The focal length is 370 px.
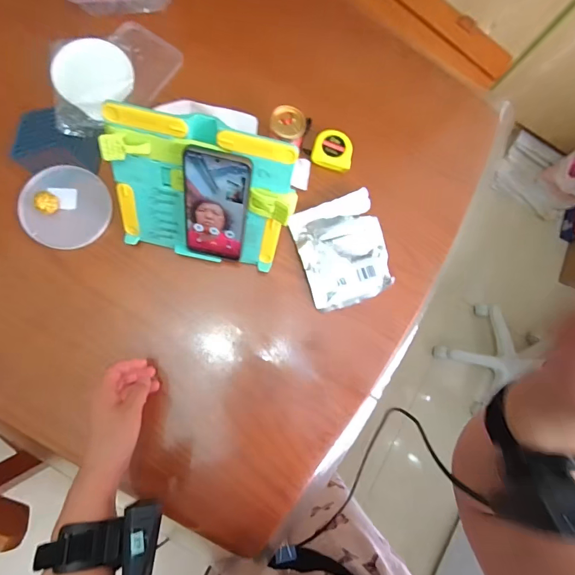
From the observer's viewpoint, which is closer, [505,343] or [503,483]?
[503,483]

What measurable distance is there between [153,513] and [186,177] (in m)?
0.350

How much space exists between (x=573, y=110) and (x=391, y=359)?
1029mm

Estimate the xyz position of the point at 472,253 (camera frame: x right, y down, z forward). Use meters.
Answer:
(0.722, -0.133, 1.450)

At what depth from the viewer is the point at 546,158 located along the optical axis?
120.4 centimetres

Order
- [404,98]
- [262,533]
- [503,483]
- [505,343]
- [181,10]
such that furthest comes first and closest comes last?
[505,343] → [404,98] → [181,10] → [262,533] → [503,483]

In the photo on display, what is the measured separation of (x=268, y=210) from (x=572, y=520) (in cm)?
37.0

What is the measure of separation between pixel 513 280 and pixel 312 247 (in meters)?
1.187

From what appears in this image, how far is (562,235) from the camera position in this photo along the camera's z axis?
1238 mm

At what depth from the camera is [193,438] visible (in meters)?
0.508

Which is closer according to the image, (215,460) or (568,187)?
(215,460)

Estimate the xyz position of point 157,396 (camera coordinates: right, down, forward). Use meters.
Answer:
(-0.179, 0.150, 0.512)

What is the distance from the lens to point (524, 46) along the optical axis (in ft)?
3.301

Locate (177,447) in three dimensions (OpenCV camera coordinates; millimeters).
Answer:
(-149, 216, 502)

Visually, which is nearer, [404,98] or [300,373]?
[300,373]

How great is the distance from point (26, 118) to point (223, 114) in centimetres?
27.1

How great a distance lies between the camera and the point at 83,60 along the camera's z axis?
51.8cm

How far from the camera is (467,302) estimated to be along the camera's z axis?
1469 millimetres

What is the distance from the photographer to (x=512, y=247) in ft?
4.553

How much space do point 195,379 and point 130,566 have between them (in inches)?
8.80

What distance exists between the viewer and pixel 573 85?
3.312 feet

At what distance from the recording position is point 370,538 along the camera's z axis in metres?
0.529

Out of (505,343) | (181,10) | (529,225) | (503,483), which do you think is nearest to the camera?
(503,483)
